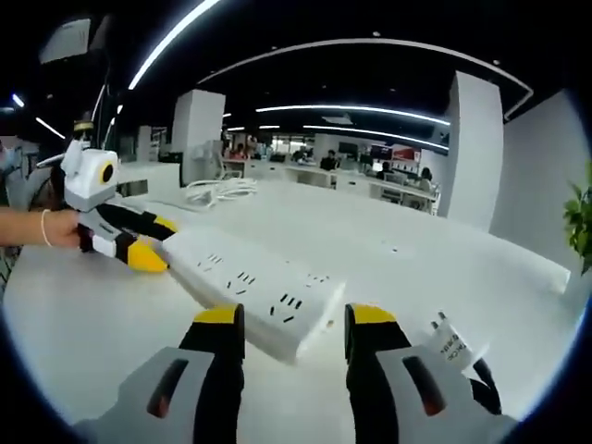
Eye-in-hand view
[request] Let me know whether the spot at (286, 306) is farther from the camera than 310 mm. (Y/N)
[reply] N.
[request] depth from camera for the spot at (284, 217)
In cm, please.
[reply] I'd estimate 43.6 cm.
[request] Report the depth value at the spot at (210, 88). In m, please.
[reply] About 3.650 m.
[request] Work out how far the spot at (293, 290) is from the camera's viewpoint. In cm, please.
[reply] Roughly 14.9 cm from the viewpoint.
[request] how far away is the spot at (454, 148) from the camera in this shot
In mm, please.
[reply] Somewhere near 1802 mm.
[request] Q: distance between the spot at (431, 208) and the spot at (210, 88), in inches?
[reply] Around 205.5 in, point to point.
